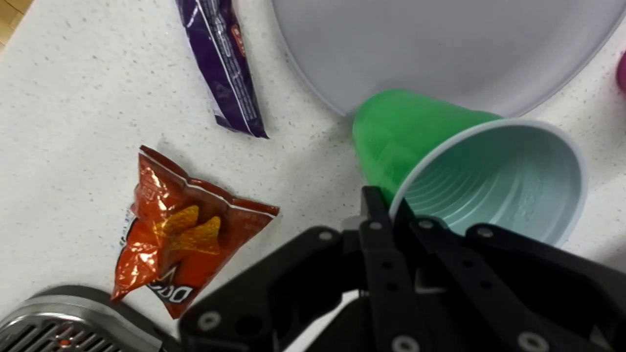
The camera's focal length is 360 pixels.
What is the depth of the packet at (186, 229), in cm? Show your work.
Real size ≈ 10.6 cm
Opposite edges: (156, 294), (208, 182)
Apparent size = sqrt((208 - 156)^2 + (294 - 182)^2) = 123 px
Distance from the camera = focal length * real size / apparent size = 360 * 10.6 / 123 = 31.0 cm
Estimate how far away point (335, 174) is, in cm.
33.3
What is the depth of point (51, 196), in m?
0.322
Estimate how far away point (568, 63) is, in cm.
28.4
